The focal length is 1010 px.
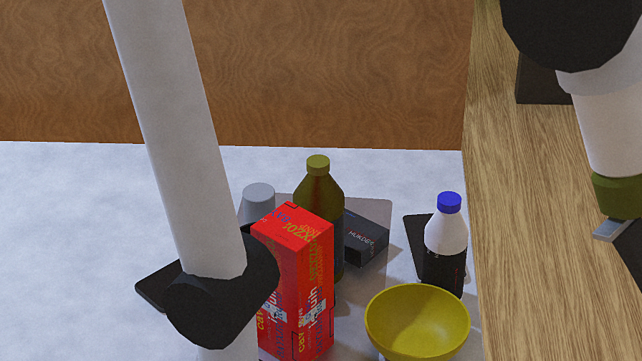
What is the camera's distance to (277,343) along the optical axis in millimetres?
1249

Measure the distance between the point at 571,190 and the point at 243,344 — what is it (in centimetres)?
171.3

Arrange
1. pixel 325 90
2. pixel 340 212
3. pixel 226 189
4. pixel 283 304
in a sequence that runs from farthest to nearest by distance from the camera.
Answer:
1. pixel 325 90
2. pixel 340 212
3. pixel 283 304
4. pixel 226 189

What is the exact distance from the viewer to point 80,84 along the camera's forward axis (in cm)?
171.9

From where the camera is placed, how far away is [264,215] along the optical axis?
4.826 ft

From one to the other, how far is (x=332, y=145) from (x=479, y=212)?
0.900 m

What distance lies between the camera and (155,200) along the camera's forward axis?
1533 mm

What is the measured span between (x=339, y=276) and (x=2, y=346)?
447mm

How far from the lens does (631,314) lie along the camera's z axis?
7.446 feet

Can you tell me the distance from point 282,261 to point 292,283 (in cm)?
2.9

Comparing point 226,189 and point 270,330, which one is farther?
point 270,330

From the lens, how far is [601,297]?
2315 millimetres

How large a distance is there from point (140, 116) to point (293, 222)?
0.920 feet

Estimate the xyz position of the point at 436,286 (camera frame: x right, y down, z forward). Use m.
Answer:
(0.149, 0.136, 1.303)

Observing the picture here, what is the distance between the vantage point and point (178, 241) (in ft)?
3.376

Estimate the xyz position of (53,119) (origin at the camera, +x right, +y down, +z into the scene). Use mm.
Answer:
(-467, -106, 1765)

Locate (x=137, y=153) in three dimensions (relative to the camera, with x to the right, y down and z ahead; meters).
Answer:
(-0.296, -0.043, 1.632)

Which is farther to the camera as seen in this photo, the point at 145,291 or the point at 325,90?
the point at 325,90

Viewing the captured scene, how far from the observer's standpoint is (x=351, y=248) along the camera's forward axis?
139.3 centimetres

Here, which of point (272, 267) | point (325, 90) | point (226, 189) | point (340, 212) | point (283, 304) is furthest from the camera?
point (325, 90)

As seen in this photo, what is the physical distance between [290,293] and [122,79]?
2.234 ft

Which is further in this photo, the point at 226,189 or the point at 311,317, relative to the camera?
the point at 311,317

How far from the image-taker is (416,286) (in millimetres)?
1306
